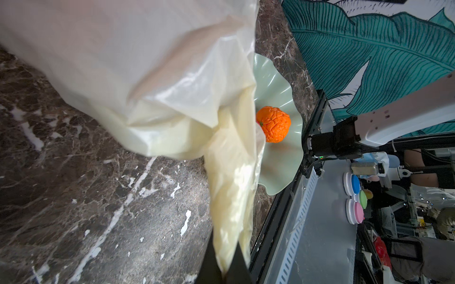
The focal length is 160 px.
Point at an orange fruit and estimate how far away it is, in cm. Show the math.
Location: (274, 120)
Opposite edges: (266, 106), (283, 139)
Size in the image = sqrt((283 - 266)**2 + (139 - 106)**2) = 37 px
Real size ~ 6.5 cm
Depth = focal length * real size / size in the image = 160 * 6.5 / 37 = 28.1 cm
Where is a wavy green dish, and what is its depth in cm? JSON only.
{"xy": [283, 154], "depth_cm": 32.7}
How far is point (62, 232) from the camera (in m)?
0.14
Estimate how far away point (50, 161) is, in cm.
14.7
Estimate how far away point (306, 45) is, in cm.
61.3
